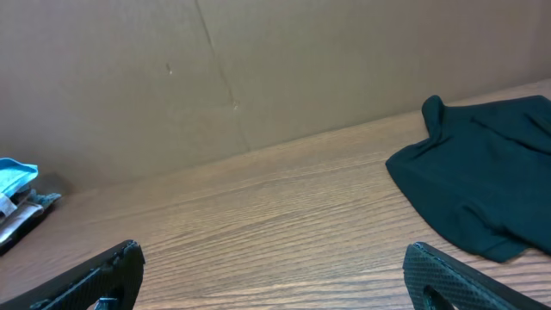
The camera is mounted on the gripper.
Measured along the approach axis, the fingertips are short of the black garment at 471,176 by 9.4 inches.
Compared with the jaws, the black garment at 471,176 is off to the right.
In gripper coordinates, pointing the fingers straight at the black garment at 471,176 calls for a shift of 9.9 inches to the right and 4.0 inches down.
